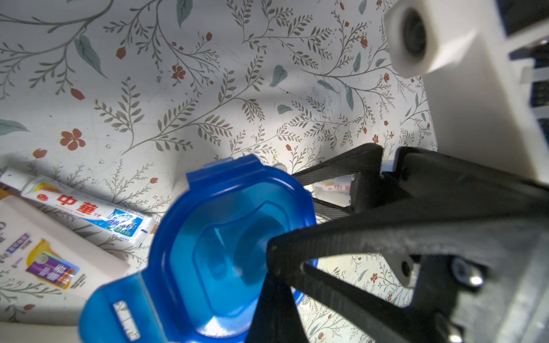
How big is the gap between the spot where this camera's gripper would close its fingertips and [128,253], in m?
0.175

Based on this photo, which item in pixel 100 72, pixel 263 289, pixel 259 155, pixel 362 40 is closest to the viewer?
pixel 263 289

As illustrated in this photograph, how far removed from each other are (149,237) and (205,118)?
0.131 metres

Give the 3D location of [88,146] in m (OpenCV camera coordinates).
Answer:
(-0.165, -0.021, 0.171)

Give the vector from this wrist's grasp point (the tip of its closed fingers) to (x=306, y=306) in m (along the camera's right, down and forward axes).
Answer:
(0.052, 0.149, 0.207)

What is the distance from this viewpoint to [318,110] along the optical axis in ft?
0.921

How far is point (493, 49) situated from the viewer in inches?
2.37

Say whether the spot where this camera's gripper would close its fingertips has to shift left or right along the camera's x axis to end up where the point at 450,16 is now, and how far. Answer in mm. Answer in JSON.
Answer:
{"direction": "right", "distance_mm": 56}

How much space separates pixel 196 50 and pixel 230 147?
0.102 meters

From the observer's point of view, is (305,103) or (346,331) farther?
(346,331)

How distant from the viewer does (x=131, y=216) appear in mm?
183

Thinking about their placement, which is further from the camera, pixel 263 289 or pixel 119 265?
pixel 119 265

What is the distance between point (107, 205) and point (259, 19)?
0.808 feet

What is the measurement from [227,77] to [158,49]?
0.227 ft

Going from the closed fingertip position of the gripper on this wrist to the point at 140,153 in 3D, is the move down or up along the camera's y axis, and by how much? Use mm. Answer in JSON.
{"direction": "up", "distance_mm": 68}

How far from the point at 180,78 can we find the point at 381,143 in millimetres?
334

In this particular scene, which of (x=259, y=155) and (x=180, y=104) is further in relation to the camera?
(x=259, y=155)

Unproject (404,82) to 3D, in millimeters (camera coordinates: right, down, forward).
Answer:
(250, -159, 367)

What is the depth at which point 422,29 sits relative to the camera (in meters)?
0.070

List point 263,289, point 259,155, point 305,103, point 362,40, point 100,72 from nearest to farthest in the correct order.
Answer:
1. point 263,289
2. point 100,72
3. point 259,155
4. point 305,103
5. point 362,40

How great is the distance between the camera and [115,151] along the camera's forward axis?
0.590 ft

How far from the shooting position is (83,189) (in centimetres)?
17.2

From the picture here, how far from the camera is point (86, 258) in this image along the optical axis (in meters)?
0.158

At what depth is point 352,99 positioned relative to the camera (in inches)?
12.19

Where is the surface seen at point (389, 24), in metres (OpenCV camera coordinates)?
(0.052, -0.061, 0.086)

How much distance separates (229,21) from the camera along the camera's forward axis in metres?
0.216
